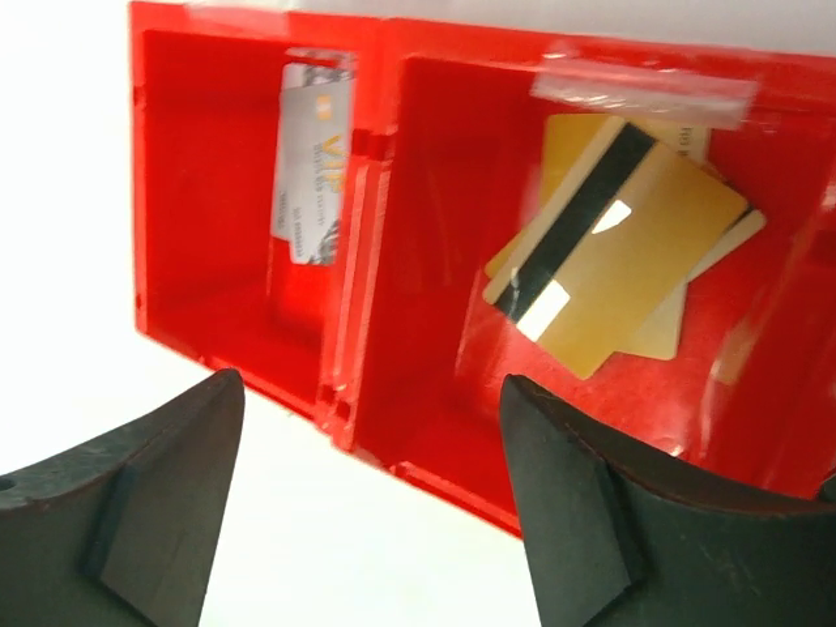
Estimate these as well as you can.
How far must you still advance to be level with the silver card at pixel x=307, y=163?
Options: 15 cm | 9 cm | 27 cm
15 cm
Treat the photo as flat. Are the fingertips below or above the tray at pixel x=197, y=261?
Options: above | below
below
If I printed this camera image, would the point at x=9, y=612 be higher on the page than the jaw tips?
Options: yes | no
no
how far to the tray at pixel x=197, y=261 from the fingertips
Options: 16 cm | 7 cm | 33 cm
16 cm
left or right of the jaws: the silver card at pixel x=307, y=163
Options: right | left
left
